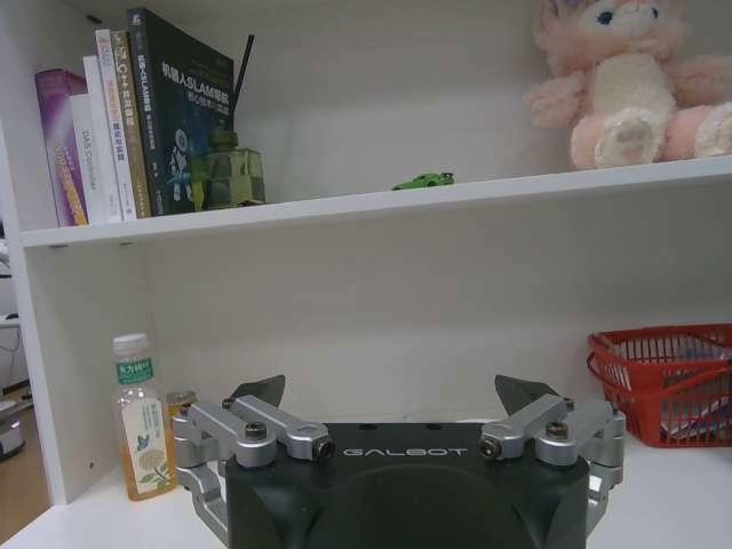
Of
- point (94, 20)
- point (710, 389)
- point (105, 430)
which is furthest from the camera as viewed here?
point (94, 20)

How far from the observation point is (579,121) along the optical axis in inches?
22.41

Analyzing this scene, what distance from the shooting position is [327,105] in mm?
713

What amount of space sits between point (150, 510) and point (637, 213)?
79.0 cm

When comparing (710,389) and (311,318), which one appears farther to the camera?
(311,318)

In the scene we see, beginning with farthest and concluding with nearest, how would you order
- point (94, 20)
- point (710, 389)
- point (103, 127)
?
point (94, 20), point (103, 127), point (710, 389)

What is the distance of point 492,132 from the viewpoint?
2.268ft

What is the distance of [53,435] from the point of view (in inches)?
21.90

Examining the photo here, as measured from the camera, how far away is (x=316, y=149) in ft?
2.37

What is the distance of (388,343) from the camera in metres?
0.74

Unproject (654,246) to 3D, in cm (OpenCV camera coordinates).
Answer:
(44.4, -5.4, 68.7)

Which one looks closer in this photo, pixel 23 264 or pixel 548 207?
pixel 23 264

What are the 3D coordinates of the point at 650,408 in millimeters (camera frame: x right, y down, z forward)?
(351, 158, 552)

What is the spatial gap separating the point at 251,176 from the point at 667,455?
25.15 inches

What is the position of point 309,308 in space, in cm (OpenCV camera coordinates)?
(-9.6, 4.5, 75.2)

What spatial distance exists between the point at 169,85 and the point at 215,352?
42.7 cm

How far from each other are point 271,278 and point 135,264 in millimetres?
228

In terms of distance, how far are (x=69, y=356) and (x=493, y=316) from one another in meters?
0.61

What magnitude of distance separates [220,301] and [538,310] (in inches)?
20.68

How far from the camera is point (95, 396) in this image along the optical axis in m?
0.63

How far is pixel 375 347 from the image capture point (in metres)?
0.75

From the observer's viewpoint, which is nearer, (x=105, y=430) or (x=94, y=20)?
(x=105, y=430)

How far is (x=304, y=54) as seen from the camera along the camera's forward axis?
0.71 meters
